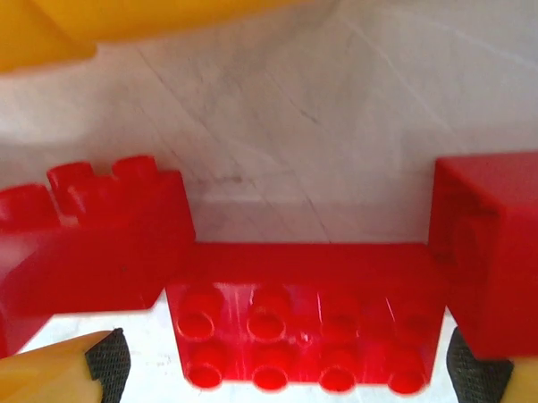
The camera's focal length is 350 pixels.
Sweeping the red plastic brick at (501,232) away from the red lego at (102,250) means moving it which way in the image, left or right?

right

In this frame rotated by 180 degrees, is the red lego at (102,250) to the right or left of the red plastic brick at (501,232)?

right

